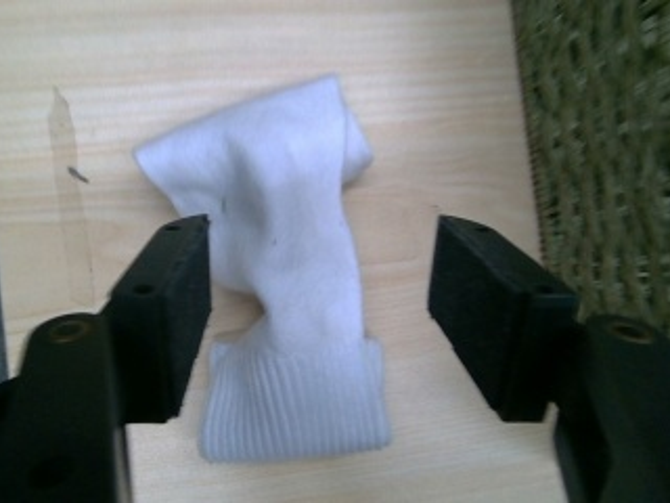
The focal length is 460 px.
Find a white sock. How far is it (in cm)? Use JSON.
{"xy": [254, 166], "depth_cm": 16.4}
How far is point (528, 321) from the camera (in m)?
0.08
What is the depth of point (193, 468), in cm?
19.0
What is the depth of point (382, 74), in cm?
20.4
